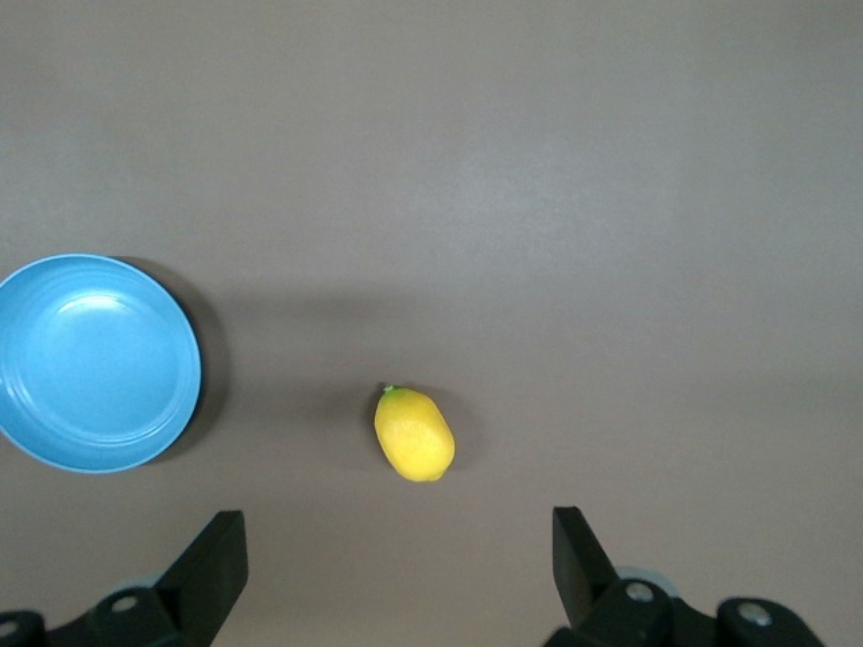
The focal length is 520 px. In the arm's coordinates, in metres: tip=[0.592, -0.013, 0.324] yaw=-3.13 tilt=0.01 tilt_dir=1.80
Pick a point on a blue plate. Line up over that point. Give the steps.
Blue plate: pixel (95, 361)
Going straight down, the gripper lands at: (418, 345)
Offset right in the picture ≈ -0.297 m
Offset up in the picture ≈ -0.009 m
Picture right, in the arm's axes = (cos(yaw), sin(yaw)) = (cos(-3.13), sin(-3.13)) = (-1.000, -0.012)
Picture up, in the arm's axes = (-sin(yaw), cos(yaw)) = (0.012, -1.000)
Move = offset right · picture right + offset up · picture up = -0.297 · (-1.000, -0.012) + (-0.009) · (0.012, -1.000) = (0.297, 0.013) m
Goal = tip + move = (0.592, -0.013) + (0.297, 0.013) = (0.889, 0.000) m
Length of the move = √(0.297² + 0.013²) = 0.297 m
Lined up already (within 0.02 m)? 0.297 ≥ 0.02, so no
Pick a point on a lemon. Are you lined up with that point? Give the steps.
Lemon: pixel (414, 434)
Going straight down, the gripper lands at: (418, 345)
Offset right in the picture ≈ -0.004 m
Offset up in the picture ≈ -0.066 m
Picture right, in the arm's axes = (cos(yaw), sin(yaw)) = (cos(-3.13), sin(-3.13)) = (-1.000, -0.012)
Picture up, in the arm's axes = (-sin(yaw), cos(yaw)) = (0.012, -1.000)
Move = offset right · picture right + offset up · picture up = -0.004 · (-1.000, -0.012) + (-0.066) · (0.012, -1.000) = (0.003, 0.066) m
Goal = tip + move = (0.592, -0.013) + (0.003, 0.066) = (0.595, 0.053) m
Length of the move = √(0.003² + 0.066²) = 0.066 m
Lined up (within 0.02 m)? 0.066 ≥ 0.02, so no
